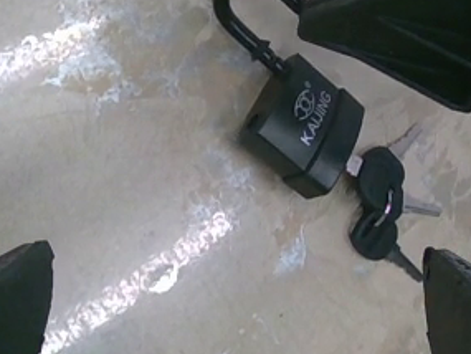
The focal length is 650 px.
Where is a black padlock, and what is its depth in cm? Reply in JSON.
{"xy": [301, 129], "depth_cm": 30.3}
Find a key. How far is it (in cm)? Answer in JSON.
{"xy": [375, 234], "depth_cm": 35.1}
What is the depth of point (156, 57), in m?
0.294
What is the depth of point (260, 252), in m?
0.315
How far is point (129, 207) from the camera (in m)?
0.280
